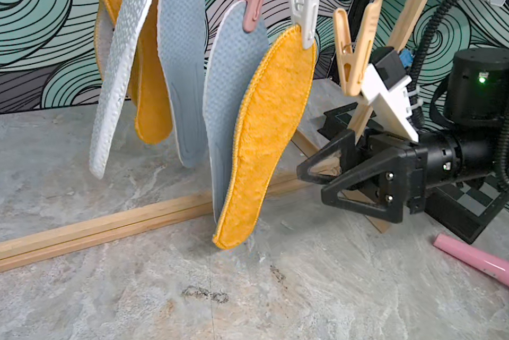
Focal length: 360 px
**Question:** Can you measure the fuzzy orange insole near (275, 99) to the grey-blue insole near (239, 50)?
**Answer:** Around 0.054 m, point to point.

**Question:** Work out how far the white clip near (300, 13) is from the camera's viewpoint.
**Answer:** About 0.302 m from the camera.

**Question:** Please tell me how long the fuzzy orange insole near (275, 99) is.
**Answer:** About 0.215 m, I think.

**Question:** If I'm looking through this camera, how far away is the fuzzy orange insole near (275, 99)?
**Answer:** 0.332 m from the camera.

